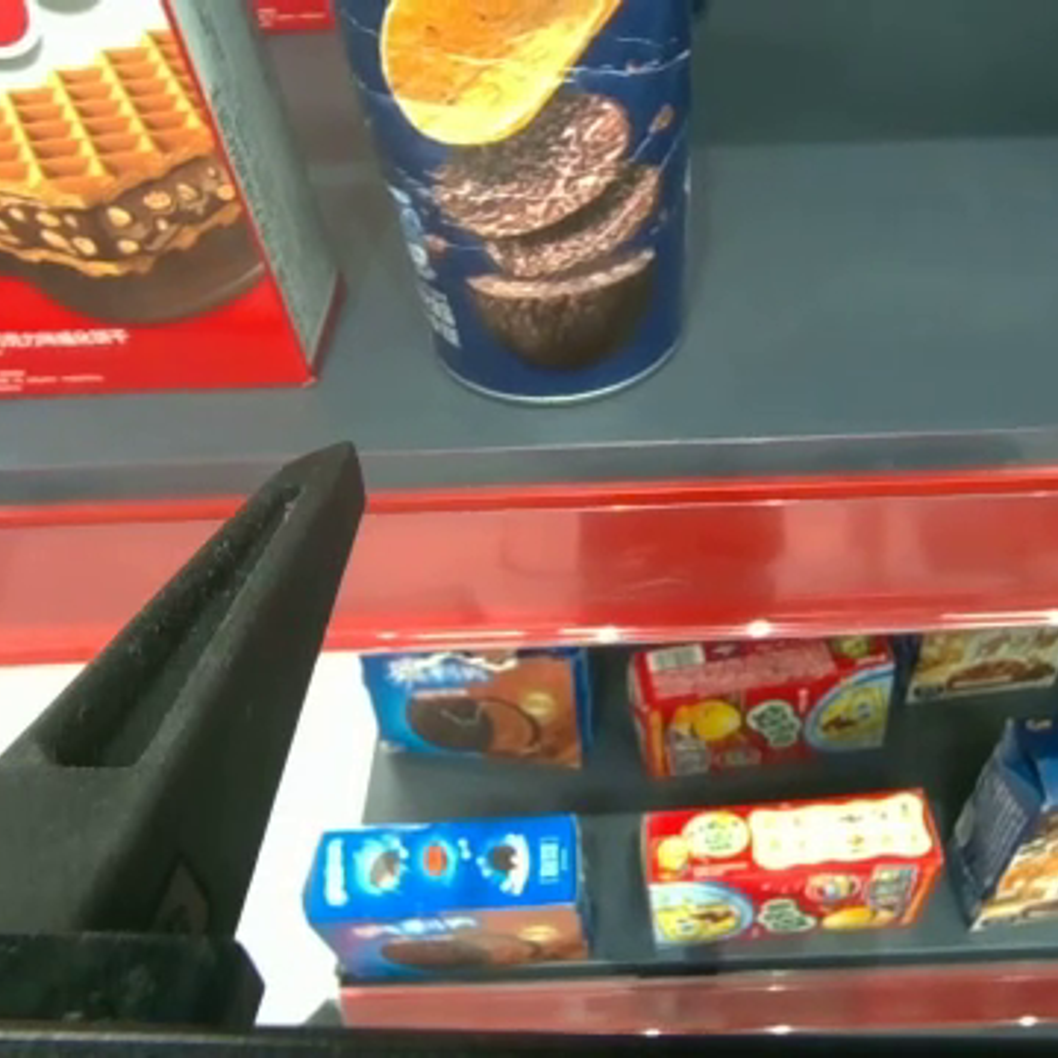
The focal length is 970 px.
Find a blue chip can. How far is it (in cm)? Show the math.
Location: (527, 192)
Edge pixels: (395, 201), (686, 201)
Size in pixels = 686 - 395 = 291 px
Physical size: about 6.3 cm
Distance = focal length * physical size / size in pixels = 970 * 6.3 / 291 = 21.0 cm
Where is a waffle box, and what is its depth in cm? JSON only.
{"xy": [57, 192], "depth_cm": 19.8}
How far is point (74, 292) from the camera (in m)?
0.218
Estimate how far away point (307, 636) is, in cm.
10.9
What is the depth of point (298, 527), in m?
0.107
